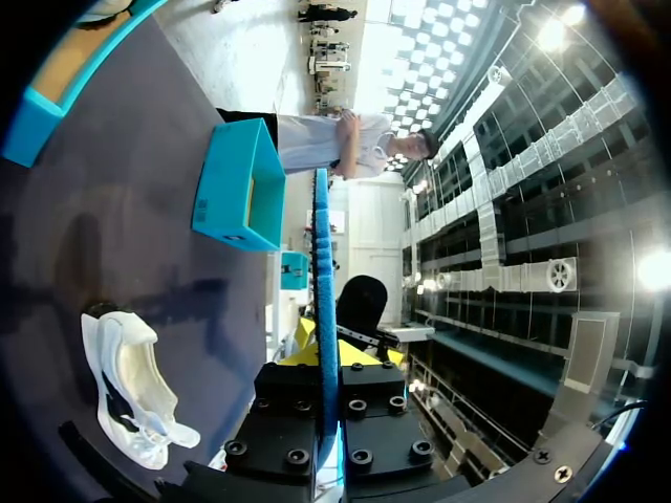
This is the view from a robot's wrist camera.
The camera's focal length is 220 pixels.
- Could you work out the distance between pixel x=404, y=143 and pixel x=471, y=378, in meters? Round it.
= 5.7
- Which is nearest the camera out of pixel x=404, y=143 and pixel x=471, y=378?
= pixel x=404, y=143
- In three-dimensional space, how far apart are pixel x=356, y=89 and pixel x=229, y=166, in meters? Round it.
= 6.7
